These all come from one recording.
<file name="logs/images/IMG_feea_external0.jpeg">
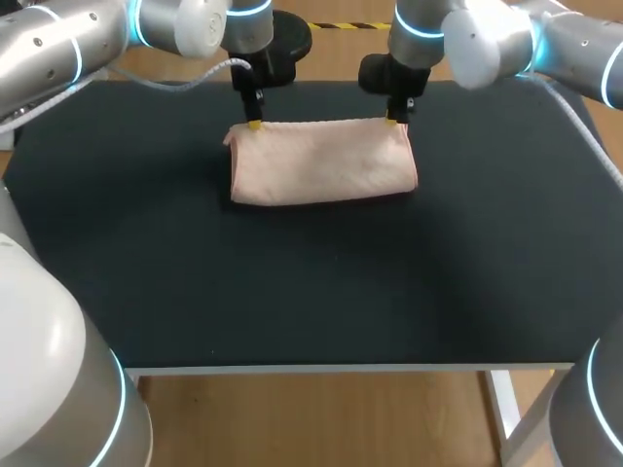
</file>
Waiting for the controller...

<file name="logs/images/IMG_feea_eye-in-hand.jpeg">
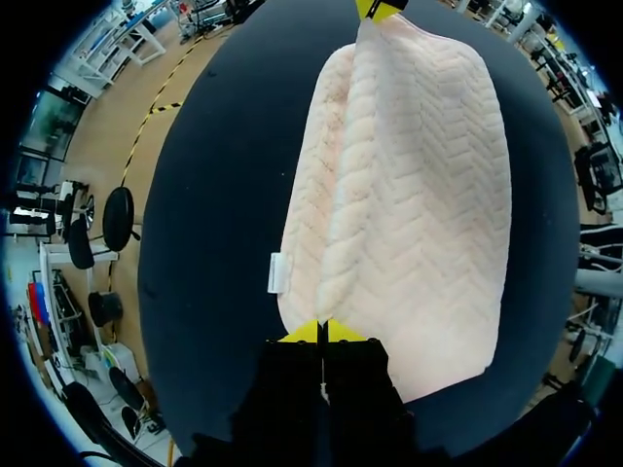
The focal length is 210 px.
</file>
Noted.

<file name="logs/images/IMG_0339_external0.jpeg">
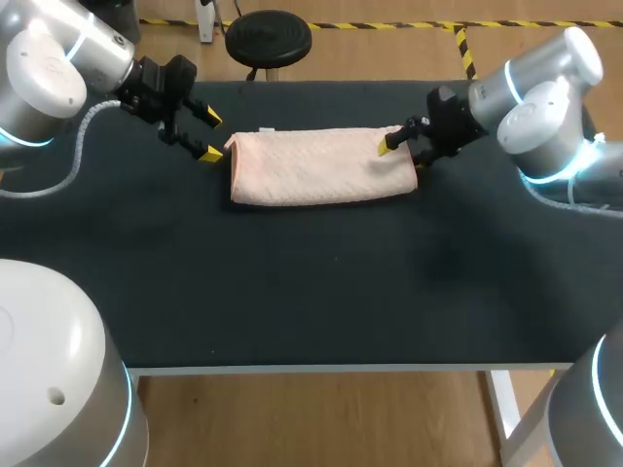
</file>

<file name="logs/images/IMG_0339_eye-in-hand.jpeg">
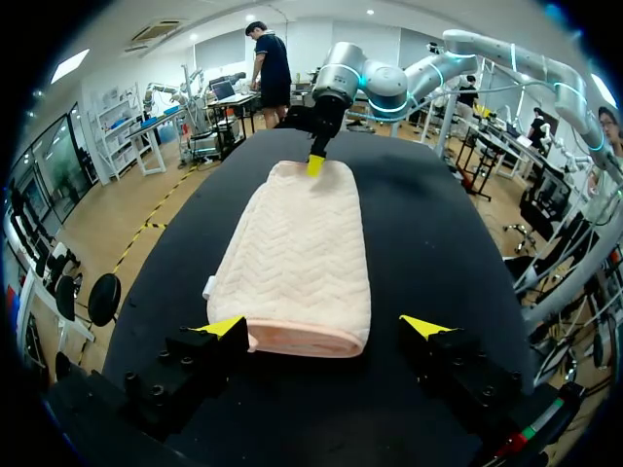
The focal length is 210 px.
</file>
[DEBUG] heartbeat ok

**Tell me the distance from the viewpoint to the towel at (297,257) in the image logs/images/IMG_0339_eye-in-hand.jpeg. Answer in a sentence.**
The camera sees the towel at (297,257) in the image logs/images/IMG_0339_eye-in-hand.jpeg at a depth of 0.260 metres.

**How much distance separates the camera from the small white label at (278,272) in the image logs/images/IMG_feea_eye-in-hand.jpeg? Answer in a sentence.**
The small white label at (278,272) in the image logs/images/IMG_feea_eye-in-hand.jpeg lies at roughly 0.153 metres from the camera.

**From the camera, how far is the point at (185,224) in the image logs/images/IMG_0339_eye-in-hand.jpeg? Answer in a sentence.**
The scene depth at the point at (185,224) in the image logs/images/IMG_0339_eye-in-hand.jpeg is 0.334 metres.

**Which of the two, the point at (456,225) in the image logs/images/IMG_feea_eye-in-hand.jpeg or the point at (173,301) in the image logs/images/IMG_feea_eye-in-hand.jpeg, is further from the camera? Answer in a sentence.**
Measured from the camera, the farther of the point at (456,225) in the image logs/images/IMG_feea_eye-in-hand.jpeg and the point at (173,301) in the image logs/images/IMG_feea_eye-in-hand.jpeg is the point at (173,301) in the image logs/images/IMG_feea_eye-in-hand.jpeg.

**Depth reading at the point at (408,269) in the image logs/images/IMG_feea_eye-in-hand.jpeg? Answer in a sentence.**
The point at (408,269) in the image logs/images/IMG_feea_eye-in-hand.jpeg appears at a camera distance of 0.137 metres.

